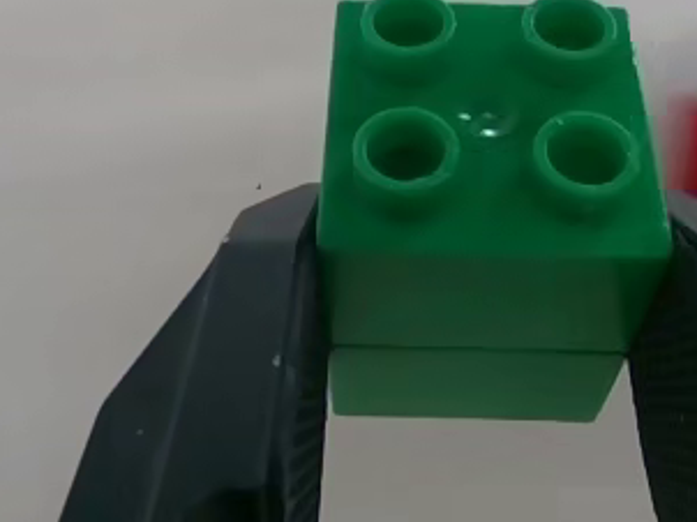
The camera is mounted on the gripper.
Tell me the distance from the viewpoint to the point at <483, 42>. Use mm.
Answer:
91
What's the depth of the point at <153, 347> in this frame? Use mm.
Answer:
72
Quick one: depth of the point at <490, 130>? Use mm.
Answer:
86
